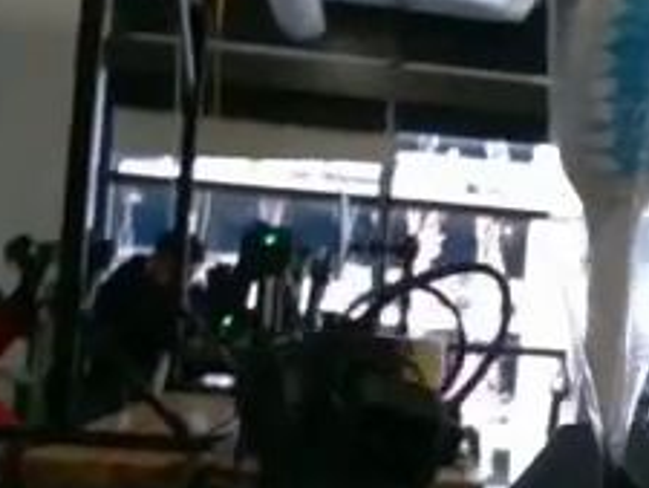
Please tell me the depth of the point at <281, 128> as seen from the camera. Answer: The distance from the camera to the point at <281, 128> is 4.6 metres.
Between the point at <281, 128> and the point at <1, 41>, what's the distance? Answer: The actual distance between the point at <281, 128> and the point at <1, 41> is close to 1.3 metres.
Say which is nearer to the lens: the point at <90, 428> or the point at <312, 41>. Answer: Of the two, the point at <90, 428> and the point at <312, 41>, the one nearest the camera is the point at <90, 428>.
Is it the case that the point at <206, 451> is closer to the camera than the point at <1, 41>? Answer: Yes.
